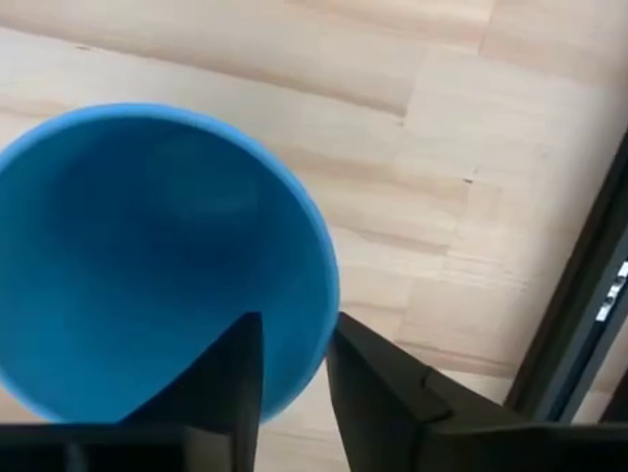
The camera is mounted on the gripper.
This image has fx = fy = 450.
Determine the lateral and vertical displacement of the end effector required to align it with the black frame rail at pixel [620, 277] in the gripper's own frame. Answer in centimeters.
14.5 to the right / 2.2 down
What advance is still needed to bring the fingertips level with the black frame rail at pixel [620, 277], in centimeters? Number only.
8.1
